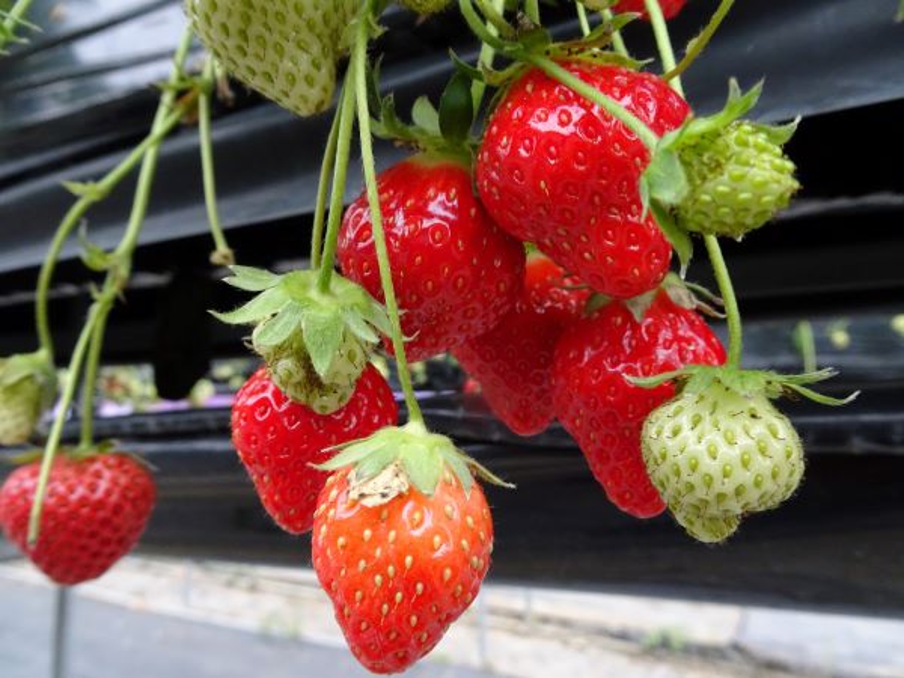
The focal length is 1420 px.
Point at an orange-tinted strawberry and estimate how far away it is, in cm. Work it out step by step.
Location: (400, 544)
Edges: (387, 671), (412, 424)
Apparent size = sqrt((412 - 387)**2 + (671 - 424)**2) = 248 px
Real size ~ 4.6 cm
Distance = focal length * real size / apparent size = 1420 * 4.6 / 248 = 26.3 cm
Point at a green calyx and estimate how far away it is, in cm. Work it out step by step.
Location: (746, 383)
Edges: (626, 377), (858, 392)
Apparent size = sqrt((858 - 626)**2 + (392 - 377)**2) = 232 px
Real size ~ 4.2 cm
Distance = focal length * real size / apparent size = 1420 * 4.2 / 232 = 25.7 cm
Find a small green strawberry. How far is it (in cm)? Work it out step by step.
Location: (725, 448)
Edges: (675, 519), (776, 375)
Apparent size = sqrt((776 - 675)**2 + (519 - 375)**2) = 176 px
Real size ~ 3.1 cm
Distance = focal length * real size / apparent size = 1420 * 3.1 / 176 = 25.0 cm
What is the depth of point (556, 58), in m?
0.26
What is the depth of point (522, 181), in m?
0.26
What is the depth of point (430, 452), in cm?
26.5
